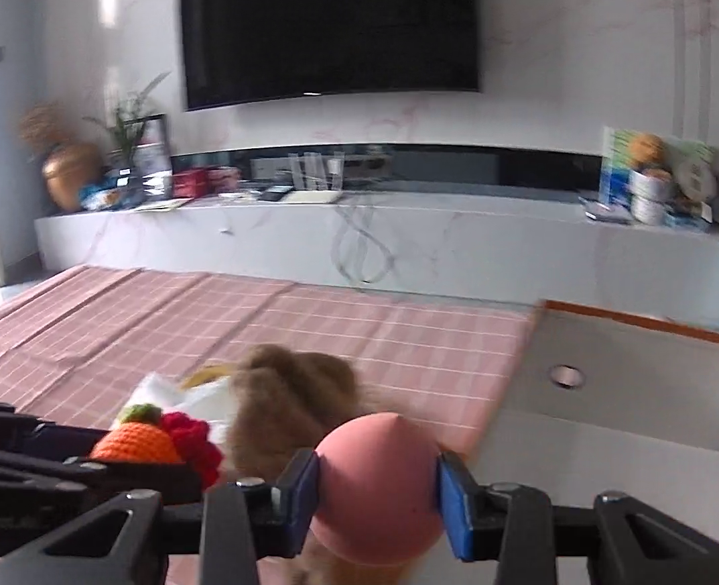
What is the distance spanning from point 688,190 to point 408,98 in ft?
3.311

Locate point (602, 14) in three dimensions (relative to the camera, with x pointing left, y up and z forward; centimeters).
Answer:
(-77.5, 94.1, 133.2)

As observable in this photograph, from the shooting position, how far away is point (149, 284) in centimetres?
82.6

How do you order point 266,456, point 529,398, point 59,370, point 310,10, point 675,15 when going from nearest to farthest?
1. point 266,456
2. point 529,398
3. point 59,370
4. point 675,15
5. point 310,10

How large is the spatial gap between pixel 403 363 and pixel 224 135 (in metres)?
1.766

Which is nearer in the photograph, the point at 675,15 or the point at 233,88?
the point at 675,15

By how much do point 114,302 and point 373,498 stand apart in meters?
0.764

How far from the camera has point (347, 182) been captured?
6.074 ft

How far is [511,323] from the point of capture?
60.0 cm

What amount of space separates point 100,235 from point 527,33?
1.959 metres

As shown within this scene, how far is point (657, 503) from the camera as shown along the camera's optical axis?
30.5 centimetres

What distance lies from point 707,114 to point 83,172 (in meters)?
2.638

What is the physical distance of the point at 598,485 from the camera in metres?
0.336

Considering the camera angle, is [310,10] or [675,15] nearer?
[675,15]

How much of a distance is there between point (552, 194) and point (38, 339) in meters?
1.601

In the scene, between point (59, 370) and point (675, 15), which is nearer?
point (59, 370)

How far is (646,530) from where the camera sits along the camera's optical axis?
0.249ft

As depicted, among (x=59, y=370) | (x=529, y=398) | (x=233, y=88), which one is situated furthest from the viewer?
(x=233, y=88)

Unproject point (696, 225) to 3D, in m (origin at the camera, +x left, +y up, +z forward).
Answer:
(-1.071, 0.245, 1.341)

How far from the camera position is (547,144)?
1585 mm

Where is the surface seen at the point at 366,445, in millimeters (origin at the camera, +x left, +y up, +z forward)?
(-2, -42, 133)

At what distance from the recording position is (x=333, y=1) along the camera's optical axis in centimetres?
152.5

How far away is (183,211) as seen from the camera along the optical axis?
6.250 ft
